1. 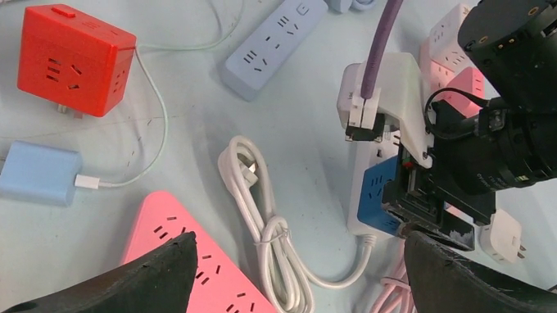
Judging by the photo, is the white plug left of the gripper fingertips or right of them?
right
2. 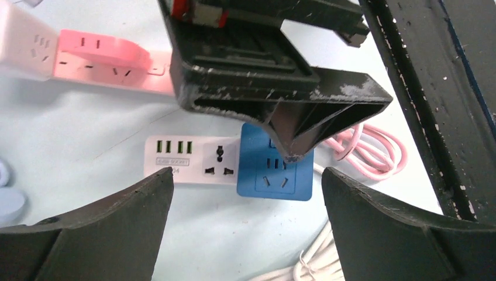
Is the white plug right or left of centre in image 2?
left
